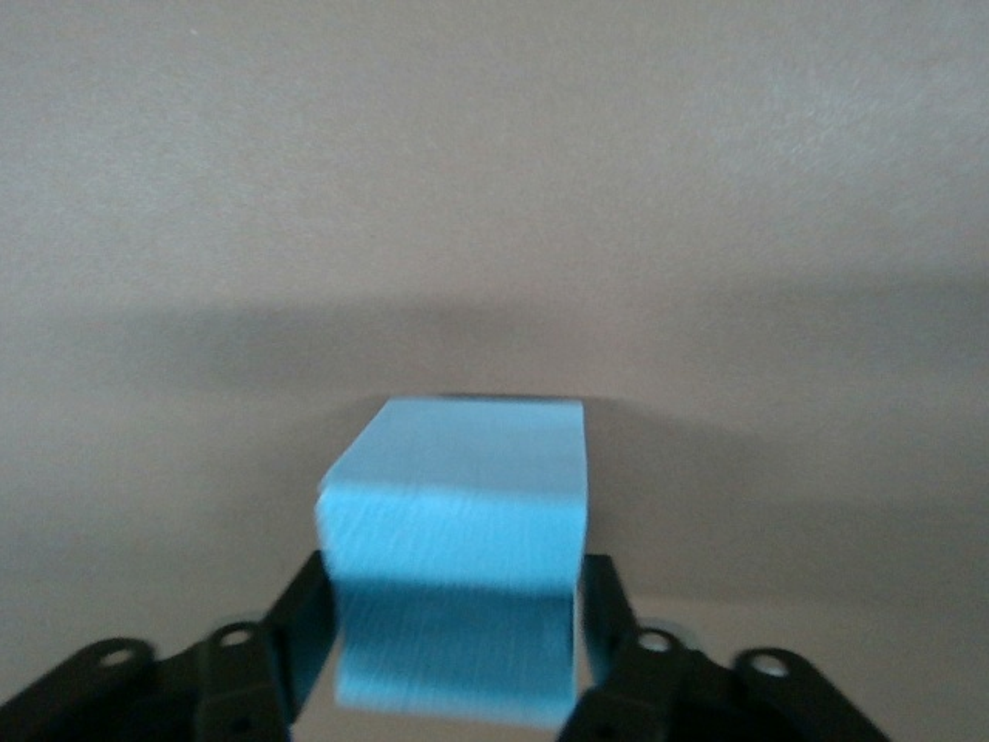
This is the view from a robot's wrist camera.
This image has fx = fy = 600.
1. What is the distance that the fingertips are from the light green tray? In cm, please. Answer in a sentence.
I don't see any light green tray in this image.
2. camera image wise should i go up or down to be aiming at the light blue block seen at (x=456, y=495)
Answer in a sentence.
For the jaws to point directly at the light blue block seen at (x=456, y=495), the camera frame direction is up.
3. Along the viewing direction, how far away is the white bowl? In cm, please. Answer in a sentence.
I don't see a white bowl.
